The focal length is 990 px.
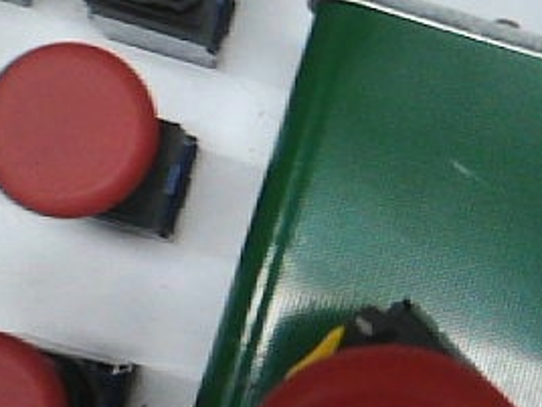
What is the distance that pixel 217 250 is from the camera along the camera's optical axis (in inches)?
11.44

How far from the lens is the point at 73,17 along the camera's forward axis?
0.988 feet

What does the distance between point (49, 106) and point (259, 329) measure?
65 millimetres

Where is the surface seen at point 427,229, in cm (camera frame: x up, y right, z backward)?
(-0.6, 3.5, -22.0)

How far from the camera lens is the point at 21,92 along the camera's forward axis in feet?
0.73

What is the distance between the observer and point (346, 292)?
0.22m

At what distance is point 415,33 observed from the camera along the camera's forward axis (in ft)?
0.74

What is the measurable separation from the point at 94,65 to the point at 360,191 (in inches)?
2.50

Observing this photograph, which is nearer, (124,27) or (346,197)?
(346,197)

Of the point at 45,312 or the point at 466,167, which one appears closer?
the point at 466,167

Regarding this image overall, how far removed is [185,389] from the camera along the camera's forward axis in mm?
286

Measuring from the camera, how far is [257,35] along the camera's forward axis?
0.30m

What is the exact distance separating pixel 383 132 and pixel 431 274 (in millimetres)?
34

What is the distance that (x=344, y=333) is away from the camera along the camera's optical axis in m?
0.17

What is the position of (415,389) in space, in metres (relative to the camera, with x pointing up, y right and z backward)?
(-0.021, 0.016, -0.110)

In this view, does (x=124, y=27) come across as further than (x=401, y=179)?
Yes

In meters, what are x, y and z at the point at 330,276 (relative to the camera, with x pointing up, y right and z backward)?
(-0.016, 0.013, -0.219)

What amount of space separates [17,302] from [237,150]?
0.250ft

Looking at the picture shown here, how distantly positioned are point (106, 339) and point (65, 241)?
3.0 centimetres

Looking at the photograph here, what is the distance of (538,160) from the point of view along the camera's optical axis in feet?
0.72
